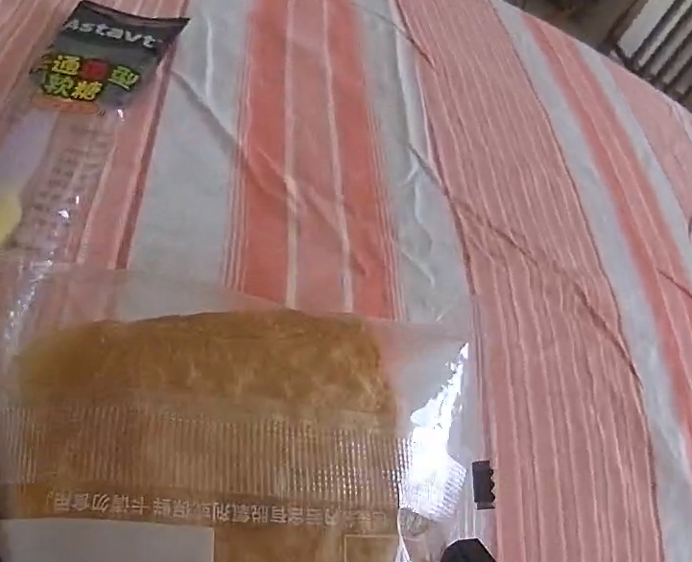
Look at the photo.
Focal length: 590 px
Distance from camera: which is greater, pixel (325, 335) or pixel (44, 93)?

Pixel (44, 93).

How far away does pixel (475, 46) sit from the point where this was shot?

Approximately 31.5 centimetres.

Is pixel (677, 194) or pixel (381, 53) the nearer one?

Pixel (381, 53).

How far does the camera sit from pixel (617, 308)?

Approximately 23.1 centimetres.

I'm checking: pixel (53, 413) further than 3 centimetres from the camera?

Yes.

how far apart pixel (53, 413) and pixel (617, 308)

Approximately 22.1 centimetres.

